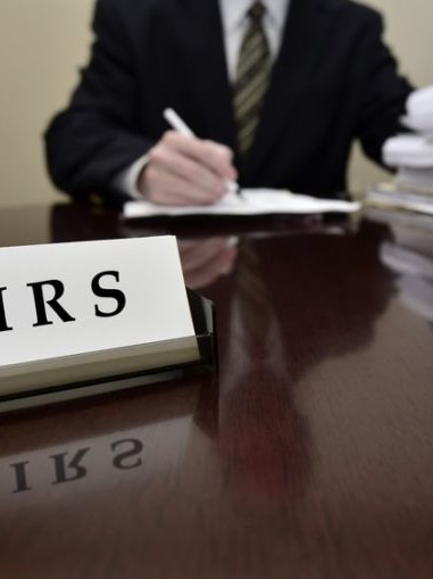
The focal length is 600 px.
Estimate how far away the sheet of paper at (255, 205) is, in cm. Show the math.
Opposite edges: (123, 208), (358, 202)
Real size ≈ 29.8 cm
Size in pixels = √((358 − 123)² + (208 − 202)²) = 235 px
Distance from the camera = focal length × real size / size in pixels = 600 × 29.8 / 235 = 76.1 cm
